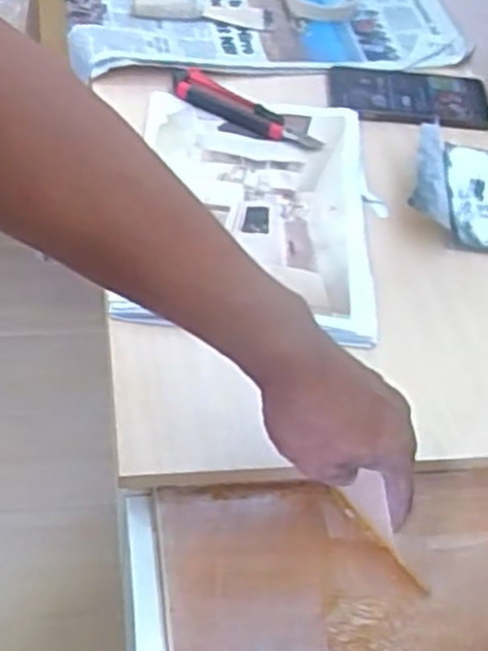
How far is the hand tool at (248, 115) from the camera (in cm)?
80.3
